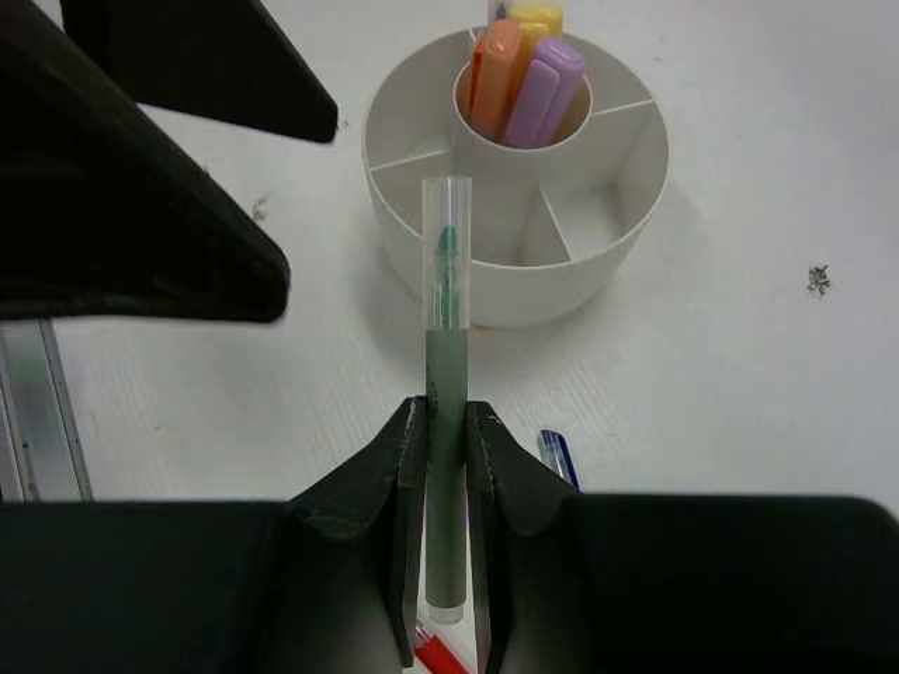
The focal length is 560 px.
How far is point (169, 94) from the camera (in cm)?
16.4
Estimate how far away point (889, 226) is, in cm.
35.2
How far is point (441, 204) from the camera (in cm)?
13.8
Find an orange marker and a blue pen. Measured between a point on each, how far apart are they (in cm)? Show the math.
Orange marker: at (503, 35), depth ≈ 21.8 cm
Blue pen: at (554, 448), depth ≈ 29.4 cm
Gap in the image plane ≈ 18.3 cm
Depth gap = 29.4 − 21.8 = 7.6 cm
Total distance = √(gap in the image plane² + depth gap²) = √(18.3² + 7.6²) = 19.8 cm
